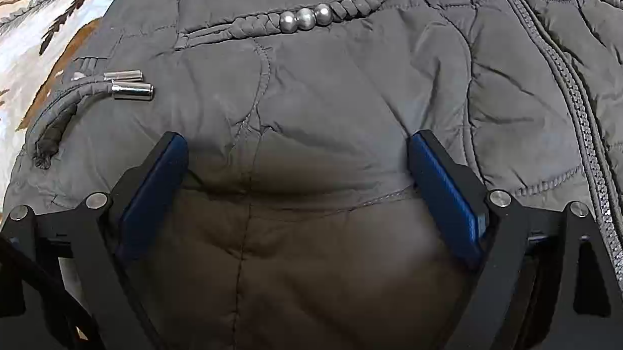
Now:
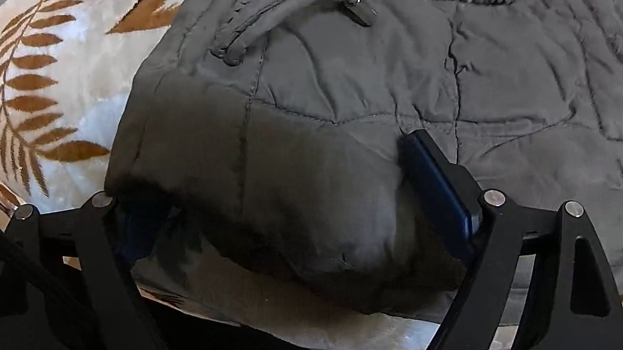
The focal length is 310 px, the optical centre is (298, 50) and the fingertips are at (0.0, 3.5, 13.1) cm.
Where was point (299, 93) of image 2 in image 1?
[78, 183]
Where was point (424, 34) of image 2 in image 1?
[207, 96]
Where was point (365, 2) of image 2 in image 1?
[151, 75]
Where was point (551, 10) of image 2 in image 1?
[430, 5]
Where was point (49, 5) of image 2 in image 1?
out of view
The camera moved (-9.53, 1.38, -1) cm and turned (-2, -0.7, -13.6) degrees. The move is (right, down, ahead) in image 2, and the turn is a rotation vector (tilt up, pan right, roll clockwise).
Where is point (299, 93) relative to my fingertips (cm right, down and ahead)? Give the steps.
Match in image 1: (78, 183)
Lens distortion: too large to triangulate
Depth ≈ 10.9 cm
Right of the camera = (x - centre x) * depth / focal length = (299 - 298) * 10.9 / 310 = 0.0 cm
Down from the camera = (y - centre y) * depth / focal length = (93 - 50) * 10.9 / 310 = 1.5 cm
Offset = (right, down, depth) - fingertips = (0.0, 1.5, 10.9) - (0.0, 3.5, 13.1) = (0.0, -2.0, -2.2) cm
Between the fingers? no
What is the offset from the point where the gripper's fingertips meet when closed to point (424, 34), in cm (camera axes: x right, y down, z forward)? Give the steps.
Match in image 1: (207, 96)
Lens distortion: small
With the camera's turn undone = (207, 96) rotated by (2, 0.7, 13.6) degrees = (204, 63)
Parallax in x = 204 - 424 = -220 px
Pixels from centre = 204 - 298 = -94 px
Depth = (focal length * move right - pixels from centre * move ahead) / parallax = (310 * (-9.53) - (-94) * (-1)) / (-220) = (-2954.3 - 94) / (-220) = -3048.3 / (-220) = 13.9 cm
Right of the camera ≈ 5.9 cm
Down from the camera ≈ -0.7 cm
Offset = (right, down, depth) - fingertips = (5.9, -0.7, 13.9) - (0.0, 3.5, 13.1) = (5.9, -4.2, 0.8) cm
Between the fingers? no
